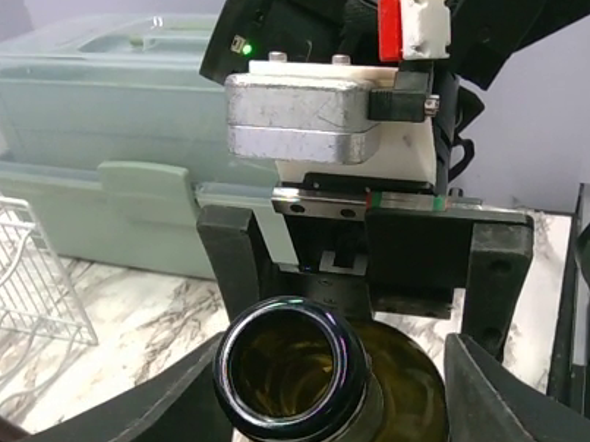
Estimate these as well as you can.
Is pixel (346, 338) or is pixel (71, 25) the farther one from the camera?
pixel (71, 25)
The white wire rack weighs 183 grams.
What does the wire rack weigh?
The wire rack weighs 183 grams.
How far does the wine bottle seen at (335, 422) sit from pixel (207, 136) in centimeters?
41.7
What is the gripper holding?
It appears to be holding a dark, shiny glass bottle.
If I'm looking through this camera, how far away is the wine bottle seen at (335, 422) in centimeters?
10.2
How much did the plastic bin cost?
I can't tell the bin's price from the photo.
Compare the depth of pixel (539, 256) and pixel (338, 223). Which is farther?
pixel (539, 256)
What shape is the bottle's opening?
Round, like a ring.
